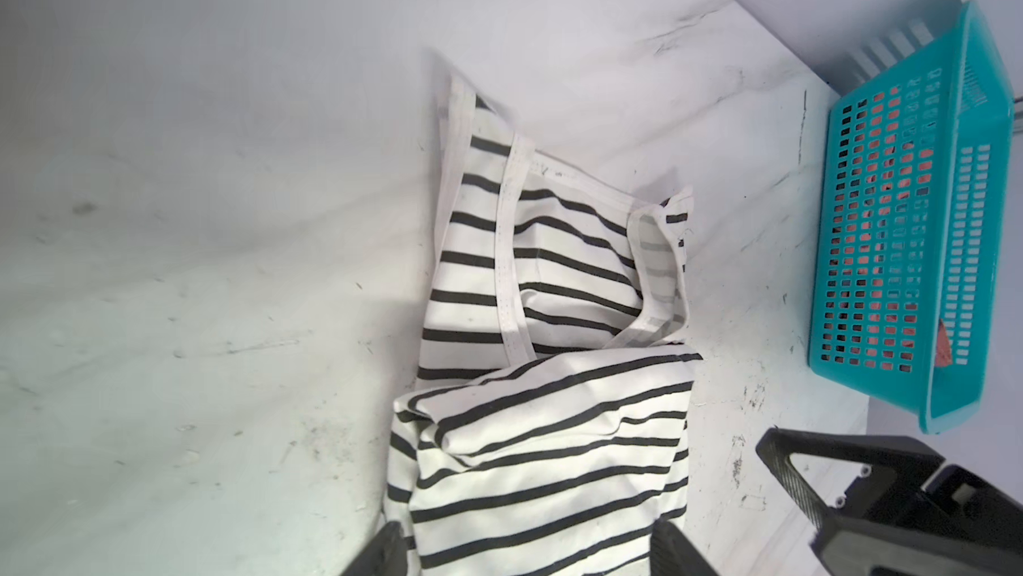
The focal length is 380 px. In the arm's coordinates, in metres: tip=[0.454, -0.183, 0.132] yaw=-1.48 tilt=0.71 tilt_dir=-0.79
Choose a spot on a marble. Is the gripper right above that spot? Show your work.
Marble: at (221, 137)
Spot straight below the gripper: (440, 454)
Gap right in the picture ≈ -0.071 m
Gap up in the picture ≈ 0.116 m
Picture right, in the arm's axes = (cos(yaw), sin(yaw)) = (cos(-1.48), sin(-1.48)) = (0.091, -0.996)
Picture up, in the arm's axes = (-sin(yaw), cos(yaw)) = (0.996, 0.091)
Move = gap right × picture right + gap up × picture up = -0.071 × (0.091, -0.996) + 0.116 × (0.996, 0.091) = (0.109, 0.081) m
Target = tip + move = (0.454, -0.183) + (0.109, 0.081) = (0.563, -0.102) m
Length of the move = √(0.109² + 0.081²) = 0.136 m
Lined up (within 0.02 m)? 0.136 ≥ 0.02, so no
